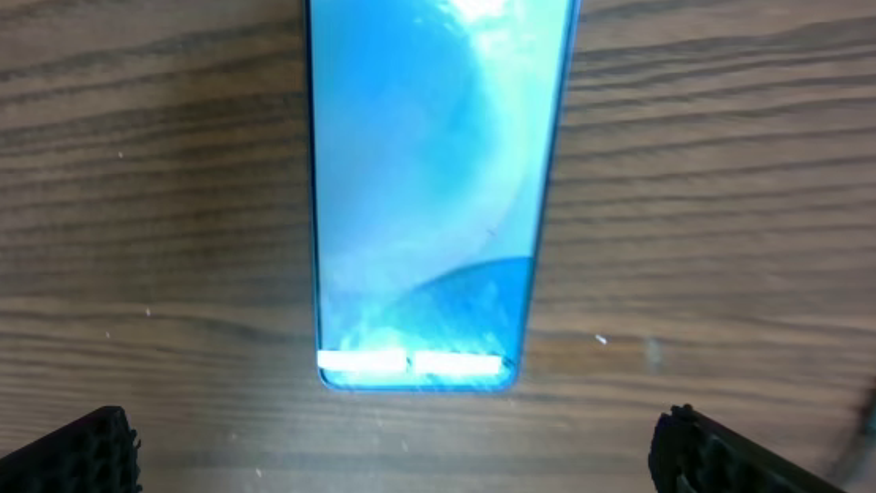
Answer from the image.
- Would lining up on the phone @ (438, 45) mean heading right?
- Yes
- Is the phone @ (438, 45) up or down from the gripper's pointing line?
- Up
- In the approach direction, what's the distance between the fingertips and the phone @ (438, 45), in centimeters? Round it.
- 9 cm
